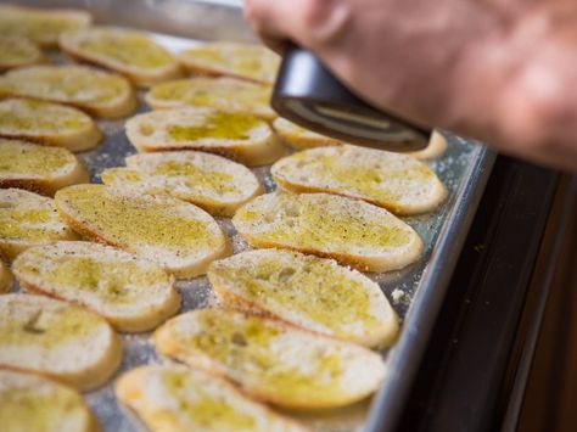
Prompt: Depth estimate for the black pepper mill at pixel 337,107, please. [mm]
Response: About 470 mm.

